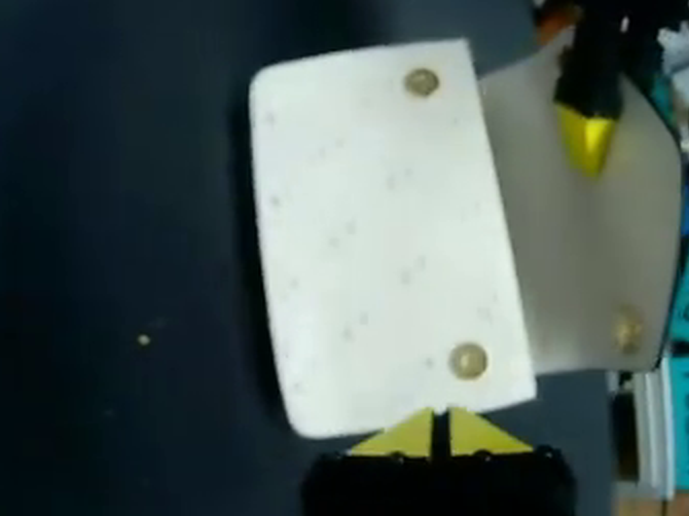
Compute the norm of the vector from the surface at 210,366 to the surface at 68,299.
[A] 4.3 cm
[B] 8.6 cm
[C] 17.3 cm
[B]
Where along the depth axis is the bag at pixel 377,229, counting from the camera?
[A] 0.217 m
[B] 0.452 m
[A]
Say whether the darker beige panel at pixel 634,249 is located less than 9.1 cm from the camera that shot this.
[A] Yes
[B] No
[B]
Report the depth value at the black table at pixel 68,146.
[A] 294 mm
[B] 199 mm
[B]
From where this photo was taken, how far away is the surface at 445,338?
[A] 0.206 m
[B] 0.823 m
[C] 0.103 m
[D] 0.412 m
[A]
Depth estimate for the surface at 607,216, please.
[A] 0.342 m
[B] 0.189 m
[B]
